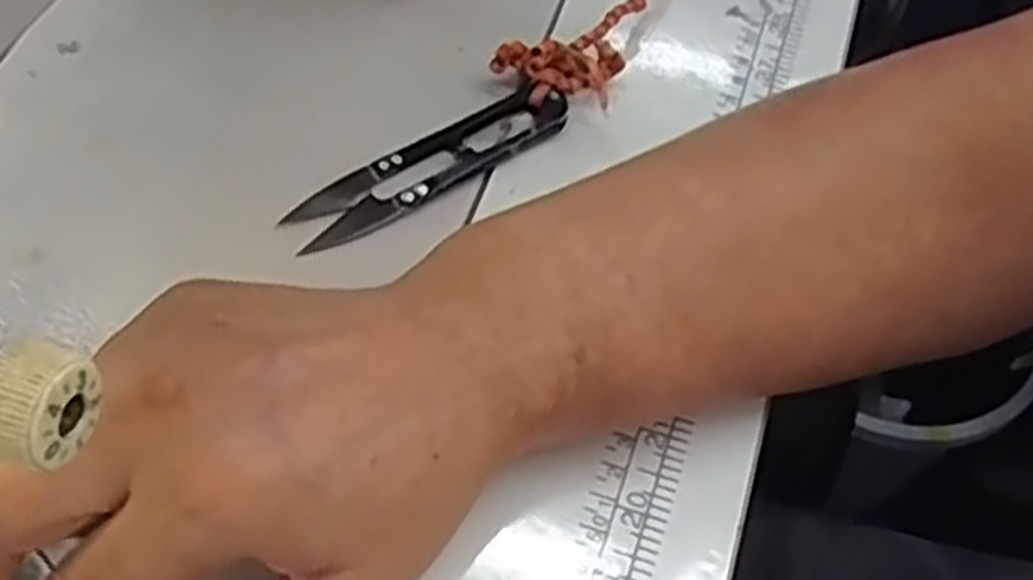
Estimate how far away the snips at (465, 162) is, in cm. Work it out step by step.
Edge pixels: (299, 250), (567, 109)
Real size ≈ 10.1 cm
Apparent size = √((567 - 299)² + (250 - 109)²) = 303 px
Focal length ≈ 1020 px
Distance from the camera = focal length · real size / apparent size = 1020 · 10.1 / 303 = 34.0 cm
